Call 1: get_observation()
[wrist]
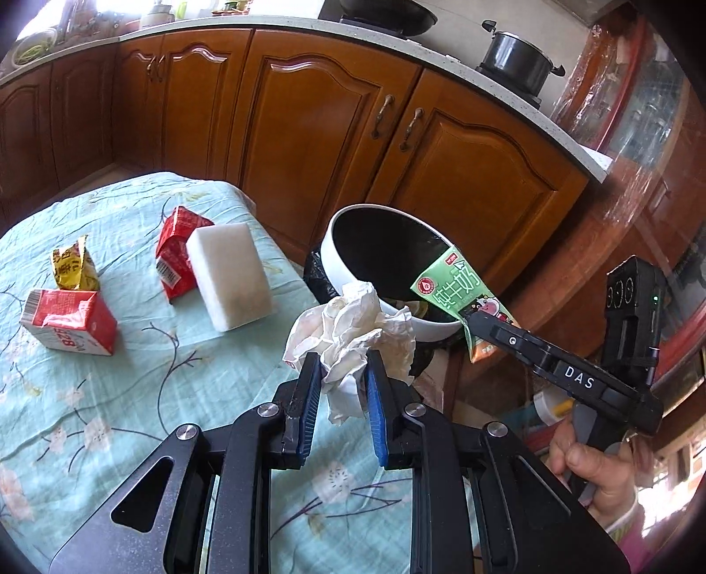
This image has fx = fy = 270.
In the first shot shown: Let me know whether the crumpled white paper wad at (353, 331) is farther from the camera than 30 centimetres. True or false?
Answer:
false
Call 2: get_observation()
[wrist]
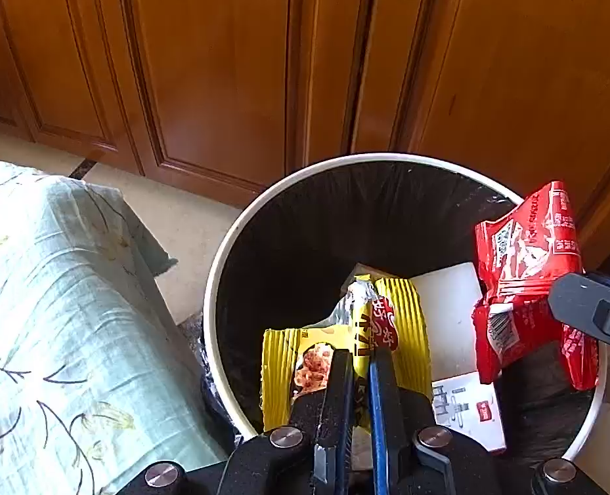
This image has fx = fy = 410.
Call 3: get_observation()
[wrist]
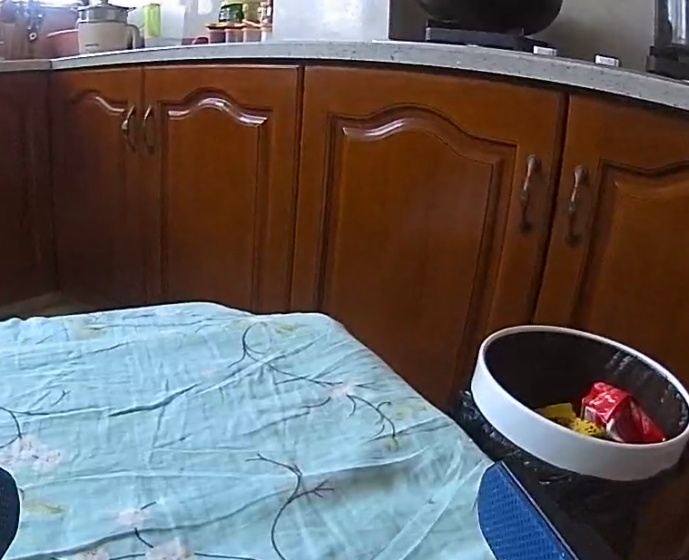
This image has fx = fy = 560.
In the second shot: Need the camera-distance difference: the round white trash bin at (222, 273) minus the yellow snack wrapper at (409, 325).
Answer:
5.8 centimetres
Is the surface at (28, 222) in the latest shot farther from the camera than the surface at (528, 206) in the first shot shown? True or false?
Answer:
true
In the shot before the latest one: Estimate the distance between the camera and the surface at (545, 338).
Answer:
14.4 centimetres
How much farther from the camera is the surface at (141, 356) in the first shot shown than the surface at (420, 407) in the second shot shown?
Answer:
7.5 centimetres
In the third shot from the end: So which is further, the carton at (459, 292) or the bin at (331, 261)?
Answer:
the bin
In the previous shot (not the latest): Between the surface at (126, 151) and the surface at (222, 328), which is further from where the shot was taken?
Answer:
the surface at (126, 151)
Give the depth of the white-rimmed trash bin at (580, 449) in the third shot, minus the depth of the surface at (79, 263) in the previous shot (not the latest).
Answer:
12.8 centimetres
